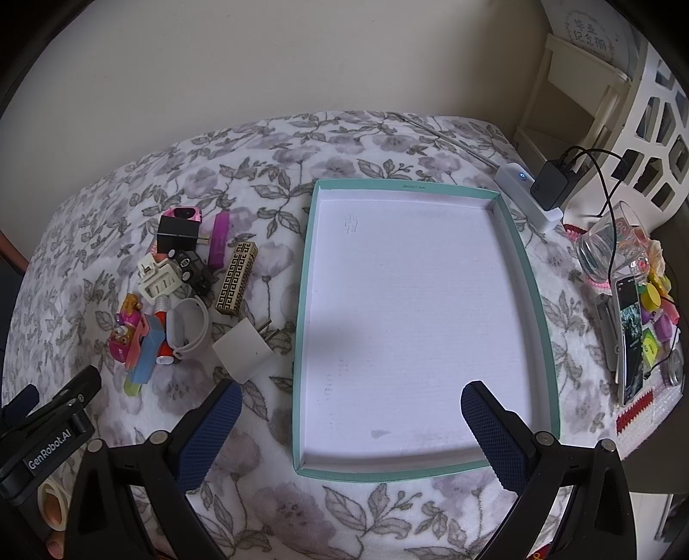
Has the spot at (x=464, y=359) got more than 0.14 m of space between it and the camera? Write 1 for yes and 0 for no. 1
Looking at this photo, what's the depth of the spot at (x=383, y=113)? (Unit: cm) The spot at (x=383, y=113) is at a depth of 40.1 cm.
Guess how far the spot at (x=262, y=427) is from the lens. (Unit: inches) From the viewpoint of this photo, the spot at (x=262, y=427) is 7.9 in away.
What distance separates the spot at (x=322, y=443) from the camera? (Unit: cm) Seen from the camera, the spot at (x=322, y=443) lies at a depth of 19.5 cm.
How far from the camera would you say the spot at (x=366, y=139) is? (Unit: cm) The camera is separated from the spot at (x=366, y=139) by 35.7 cm.
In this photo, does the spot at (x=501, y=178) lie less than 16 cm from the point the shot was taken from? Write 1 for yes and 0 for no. 0
